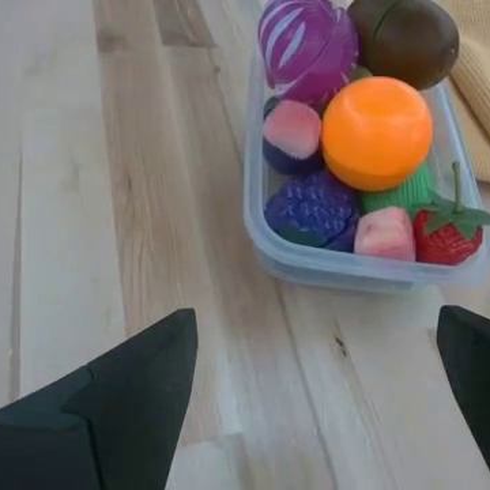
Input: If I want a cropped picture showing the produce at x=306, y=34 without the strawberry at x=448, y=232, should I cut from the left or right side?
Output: right
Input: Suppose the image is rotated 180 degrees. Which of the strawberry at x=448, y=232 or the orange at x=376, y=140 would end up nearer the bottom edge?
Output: the orange
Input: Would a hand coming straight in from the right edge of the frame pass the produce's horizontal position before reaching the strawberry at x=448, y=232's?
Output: no
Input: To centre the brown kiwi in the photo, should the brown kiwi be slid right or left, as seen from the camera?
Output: left
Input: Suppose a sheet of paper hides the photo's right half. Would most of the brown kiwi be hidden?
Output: yes
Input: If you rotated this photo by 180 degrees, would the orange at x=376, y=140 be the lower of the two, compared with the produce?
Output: no
